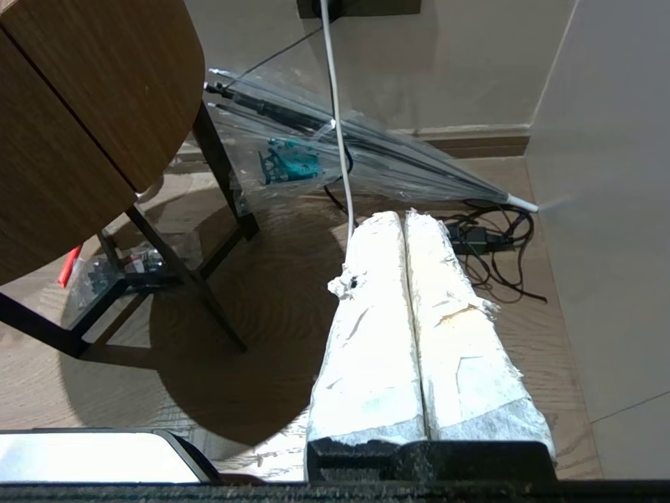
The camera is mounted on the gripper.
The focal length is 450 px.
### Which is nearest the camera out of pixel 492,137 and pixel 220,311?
pixel 220,311

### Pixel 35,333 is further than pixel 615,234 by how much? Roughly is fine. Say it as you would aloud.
fourteen centimetres

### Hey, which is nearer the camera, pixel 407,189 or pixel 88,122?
pixel 88,122

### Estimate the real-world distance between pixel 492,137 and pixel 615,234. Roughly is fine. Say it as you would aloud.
thirty-seven centimetres

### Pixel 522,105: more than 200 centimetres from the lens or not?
no

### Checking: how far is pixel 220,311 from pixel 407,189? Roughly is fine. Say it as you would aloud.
thirty-nine centimetres

